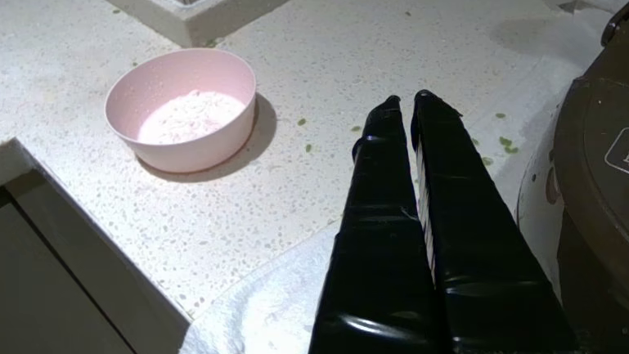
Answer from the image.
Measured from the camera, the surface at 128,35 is five hundred eighty-five millimetres away.
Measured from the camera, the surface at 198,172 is four hundred thirty-seven millimetres away.
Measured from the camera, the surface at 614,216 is one hundred forty-four millimetres away.
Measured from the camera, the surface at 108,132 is four hundred eighty-three millimetres away.
